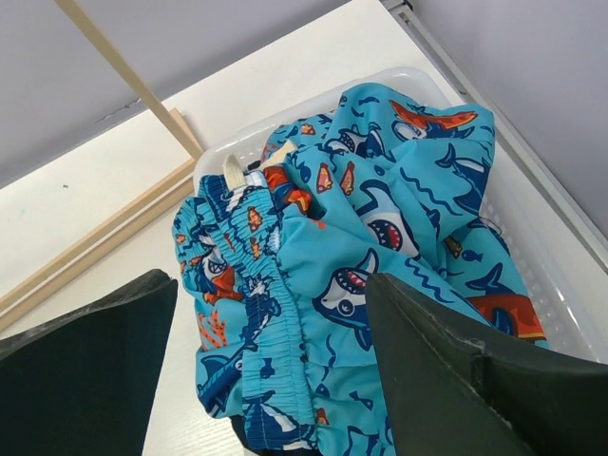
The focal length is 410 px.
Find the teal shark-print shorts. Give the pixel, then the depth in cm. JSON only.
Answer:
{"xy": [390, 218], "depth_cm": 24.6}

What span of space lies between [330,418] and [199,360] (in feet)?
0.369

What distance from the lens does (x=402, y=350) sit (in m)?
0.110

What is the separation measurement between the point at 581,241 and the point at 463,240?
0.770 ft

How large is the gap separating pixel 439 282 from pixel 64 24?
582mm

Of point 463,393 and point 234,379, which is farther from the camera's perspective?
point 234,379

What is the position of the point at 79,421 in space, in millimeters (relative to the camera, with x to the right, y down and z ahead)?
(-43, 37, 75)

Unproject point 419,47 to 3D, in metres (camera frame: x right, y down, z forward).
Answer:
(0.165, -0.261, 0.600)

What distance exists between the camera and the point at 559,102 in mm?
420

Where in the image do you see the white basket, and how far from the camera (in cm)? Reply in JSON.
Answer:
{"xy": [401, 79], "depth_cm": 42.0}

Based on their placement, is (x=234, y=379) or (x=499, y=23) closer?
(x=234, y=379)

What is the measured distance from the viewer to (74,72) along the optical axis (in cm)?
58.8

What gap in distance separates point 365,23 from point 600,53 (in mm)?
352

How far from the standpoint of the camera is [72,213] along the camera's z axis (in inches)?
24.12

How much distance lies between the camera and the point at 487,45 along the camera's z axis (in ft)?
1.616

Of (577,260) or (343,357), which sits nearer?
(343,357)

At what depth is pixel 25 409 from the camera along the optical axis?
5.8 centimetres

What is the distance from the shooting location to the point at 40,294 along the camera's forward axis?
1.791ft

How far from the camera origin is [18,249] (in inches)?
24.03
